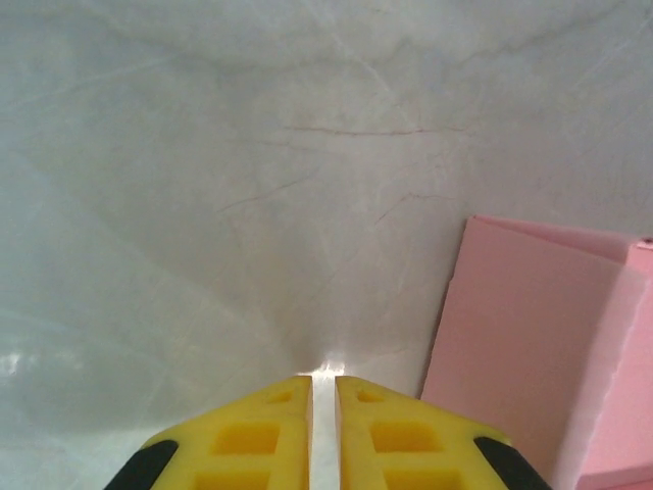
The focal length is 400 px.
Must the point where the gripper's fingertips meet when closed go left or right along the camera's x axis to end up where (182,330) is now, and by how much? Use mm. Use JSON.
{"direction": "left", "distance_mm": 30}

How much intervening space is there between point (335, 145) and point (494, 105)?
0.041m

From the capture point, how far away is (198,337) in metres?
0.087

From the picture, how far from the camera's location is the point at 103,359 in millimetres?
82

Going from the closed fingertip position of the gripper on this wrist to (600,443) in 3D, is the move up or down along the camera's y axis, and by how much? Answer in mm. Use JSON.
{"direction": "down", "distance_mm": 44}

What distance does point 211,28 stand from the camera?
0.232ft

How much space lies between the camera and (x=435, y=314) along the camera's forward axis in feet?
0.351

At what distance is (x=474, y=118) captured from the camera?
9.3 cm

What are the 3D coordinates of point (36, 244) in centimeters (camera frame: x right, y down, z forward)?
(-5.1, 0.0, 7.2)

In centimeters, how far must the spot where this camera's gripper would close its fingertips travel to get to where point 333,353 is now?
1.1

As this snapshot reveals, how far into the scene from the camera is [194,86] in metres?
0.072

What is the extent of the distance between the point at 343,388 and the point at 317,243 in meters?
0.031

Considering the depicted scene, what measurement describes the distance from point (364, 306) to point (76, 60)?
0.250 feet

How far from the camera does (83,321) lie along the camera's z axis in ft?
0.257

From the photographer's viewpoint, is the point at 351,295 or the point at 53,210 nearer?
the point at 53,210

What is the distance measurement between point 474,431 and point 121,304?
0.227 ft

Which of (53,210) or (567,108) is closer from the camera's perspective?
(53,210)

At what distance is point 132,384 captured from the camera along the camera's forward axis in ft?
0.280

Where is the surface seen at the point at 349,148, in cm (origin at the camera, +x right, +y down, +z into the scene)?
(0.6, -2.1, 8.6)

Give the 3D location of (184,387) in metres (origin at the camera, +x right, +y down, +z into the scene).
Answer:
(-0.031, 0.032, 0.090)

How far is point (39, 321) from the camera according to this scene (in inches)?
2.98

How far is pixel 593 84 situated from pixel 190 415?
0.129 meters

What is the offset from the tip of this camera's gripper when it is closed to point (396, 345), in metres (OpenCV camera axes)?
(0.019, -0.009, 0.013)

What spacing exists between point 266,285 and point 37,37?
5.9 centimetres
